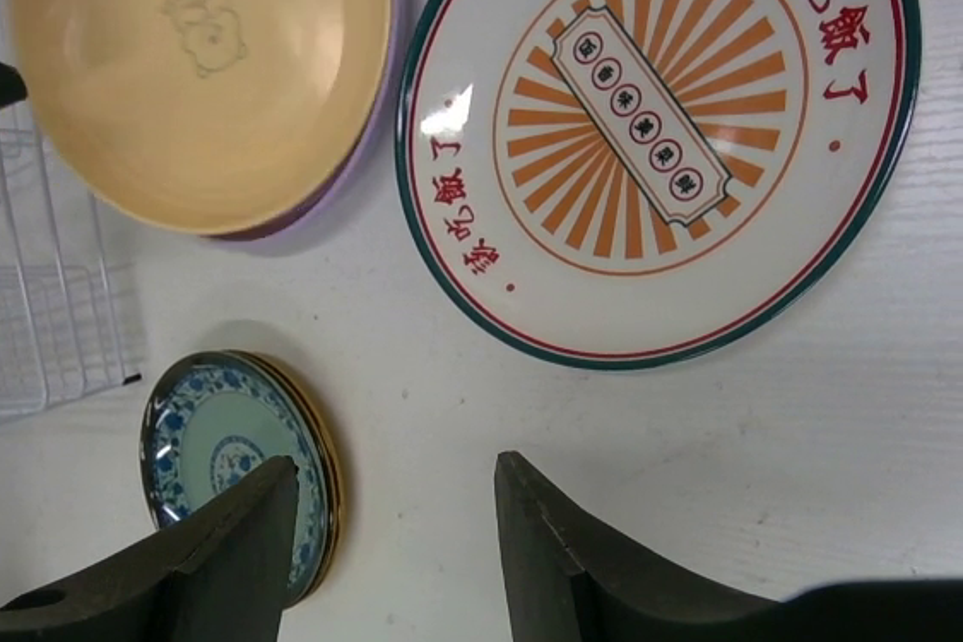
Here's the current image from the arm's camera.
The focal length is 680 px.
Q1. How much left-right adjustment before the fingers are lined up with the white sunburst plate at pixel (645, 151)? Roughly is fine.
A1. 9cm to the right

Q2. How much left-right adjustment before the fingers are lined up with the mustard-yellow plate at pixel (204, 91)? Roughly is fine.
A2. 11cm to the left

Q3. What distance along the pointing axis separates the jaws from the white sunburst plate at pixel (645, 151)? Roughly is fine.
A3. approximately 13cm

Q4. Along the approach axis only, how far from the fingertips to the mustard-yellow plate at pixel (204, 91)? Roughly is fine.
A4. approximately 27cm

